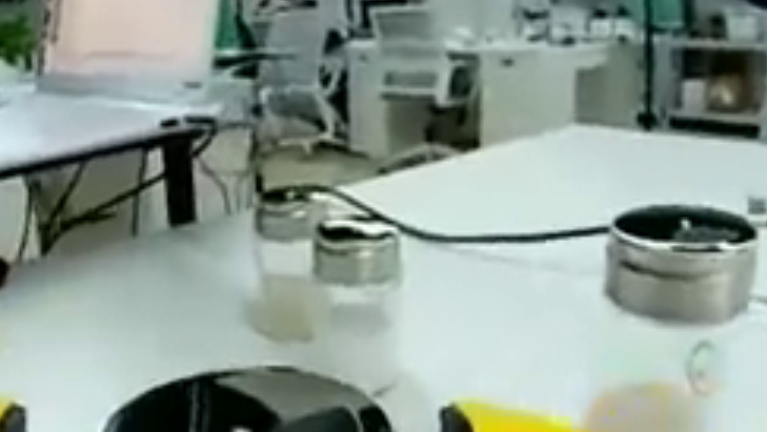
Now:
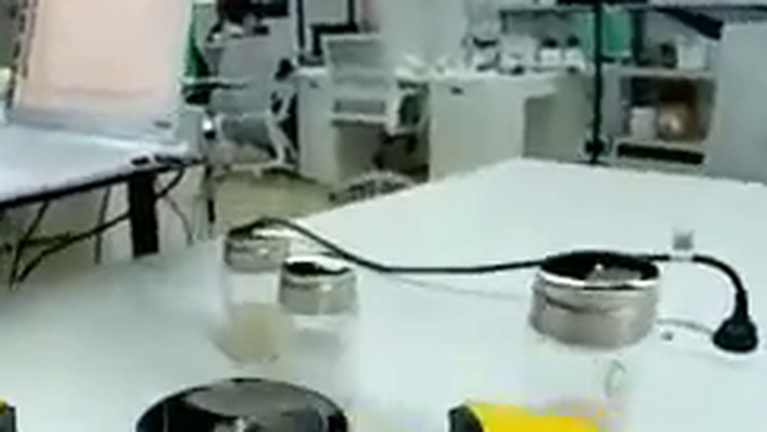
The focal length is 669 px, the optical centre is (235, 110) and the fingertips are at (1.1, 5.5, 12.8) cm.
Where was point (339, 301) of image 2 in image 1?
[380, 268]
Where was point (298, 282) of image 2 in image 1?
[334, 247]
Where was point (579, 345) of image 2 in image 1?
[664, 318]
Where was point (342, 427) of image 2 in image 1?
[382, 428]
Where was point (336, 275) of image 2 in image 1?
[375, 240]
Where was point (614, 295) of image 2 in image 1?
[704, 258]
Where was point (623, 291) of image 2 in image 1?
[713, 255]
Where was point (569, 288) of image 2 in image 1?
[652, 250]
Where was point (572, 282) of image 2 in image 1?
[655, 243]
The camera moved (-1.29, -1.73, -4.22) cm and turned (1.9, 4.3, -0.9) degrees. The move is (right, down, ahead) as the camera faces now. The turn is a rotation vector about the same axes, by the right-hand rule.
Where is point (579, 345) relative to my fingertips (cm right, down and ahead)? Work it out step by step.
Match in image 1: (664, 318)
Lens distortion: too large to triangulate
Depth ≈ 21.9 cm
Right of the camera ≈ 13.1 cm
Down from the camera ≈ 9.0 cm
Offset = (right, down, depth) - fingertips = (13.1, 9.0, 21.9) - (1.1, 5.5, 12.8) = (12.0, 3.5, 9.1) cm
Between the fingers? no
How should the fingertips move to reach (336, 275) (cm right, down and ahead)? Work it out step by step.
Match in image 1: (375, 240)
Lens distortion: small
Without the rotation = (375, 240) rotated by (-1.9, -4.3, 0.9) degrees = (322, 263)
Parallax in x = 322 - 336 = -14 px
Pixels from centre = 322 - 235 = 87 px
Depth = (focal length · move right - pixels from centre · move ahead) / parallax = (669 · (-1.29) - 87 · (-4.22)) / (-14) = (-863.01 - (-367.14)) / (-14) = -495.87 / (-14) = 35.4 cm
Right of the camera ≈ 5.5 cm
Down from the camera ≈ 9.0 cm
Offset = (right, down, depth) - fingertips = (5.5, 9.0, 35.4) - (1.1, 5.5, 12.8) = (4.4, 3.5, 22.6) cm
Between the fingers? no
